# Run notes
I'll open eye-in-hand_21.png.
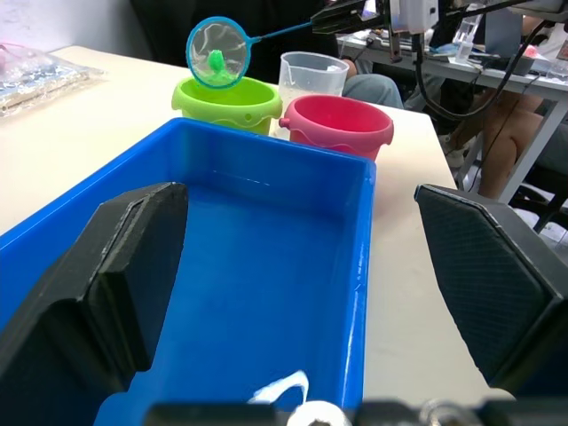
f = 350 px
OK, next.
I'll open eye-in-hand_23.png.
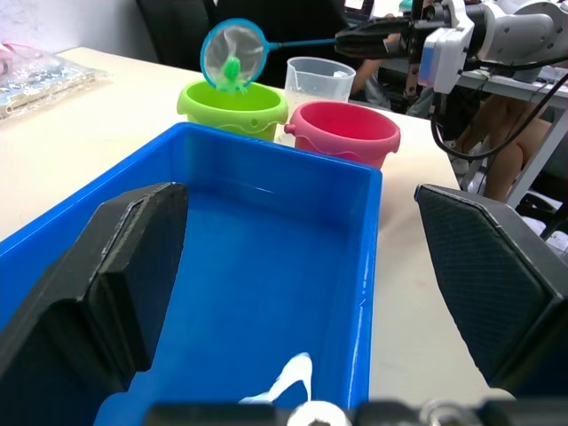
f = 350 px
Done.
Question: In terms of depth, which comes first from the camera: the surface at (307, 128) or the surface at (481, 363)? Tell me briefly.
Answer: Closer: the surface at (481, 363)

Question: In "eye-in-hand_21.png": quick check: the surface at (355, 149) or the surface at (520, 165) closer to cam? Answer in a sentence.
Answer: The closer one is the surface at (355, 149).

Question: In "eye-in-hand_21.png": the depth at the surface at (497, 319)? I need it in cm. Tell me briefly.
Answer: Around 6.6 centimeters.

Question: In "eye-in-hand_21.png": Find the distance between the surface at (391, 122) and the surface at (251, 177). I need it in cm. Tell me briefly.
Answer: About 15.5 centimeters.

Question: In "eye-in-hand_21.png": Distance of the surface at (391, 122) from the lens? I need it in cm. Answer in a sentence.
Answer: I'd say 35.7 centimeters.

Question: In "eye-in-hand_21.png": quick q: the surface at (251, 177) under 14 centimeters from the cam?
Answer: no

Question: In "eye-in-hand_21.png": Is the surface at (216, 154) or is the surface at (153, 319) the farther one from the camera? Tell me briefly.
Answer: Probably the surface at (216, 154).

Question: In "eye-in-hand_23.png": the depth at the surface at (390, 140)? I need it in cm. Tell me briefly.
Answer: 32.3 centimeters or so.

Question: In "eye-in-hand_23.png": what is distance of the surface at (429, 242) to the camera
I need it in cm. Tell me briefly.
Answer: About 9.4 centimeters.

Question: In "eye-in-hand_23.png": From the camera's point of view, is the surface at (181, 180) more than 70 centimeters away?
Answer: no

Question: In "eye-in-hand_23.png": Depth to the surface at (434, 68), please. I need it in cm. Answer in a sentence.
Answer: The camera is 28.4 centimeters from the surface at (434, 68).

